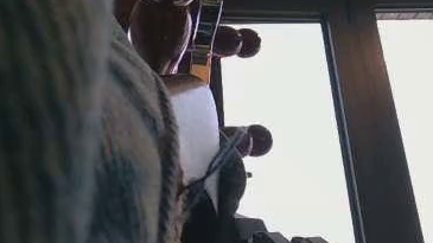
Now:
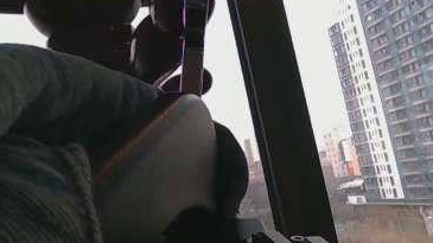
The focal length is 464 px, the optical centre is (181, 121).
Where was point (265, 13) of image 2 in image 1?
[375, 127]
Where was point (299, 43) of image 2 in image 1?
[415, 163]
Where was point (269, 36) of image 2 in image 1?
[379, 151]
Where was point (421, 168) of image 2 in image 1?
out of view
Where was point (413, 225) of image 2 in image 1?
out of view
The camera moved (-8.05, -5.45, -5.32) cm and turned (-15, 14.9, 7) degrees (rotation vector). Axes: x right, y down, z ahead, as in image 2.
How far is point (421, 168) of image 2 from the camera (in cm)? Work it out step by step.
Same point in image 1: out of view, so can't triangulate
Depth by eye: about 155.0 cm
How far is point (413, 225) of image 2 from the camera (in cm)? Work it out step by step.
Same point in image 1: out of view, so can't triangulate
Depth by eye: about 152.2 cm
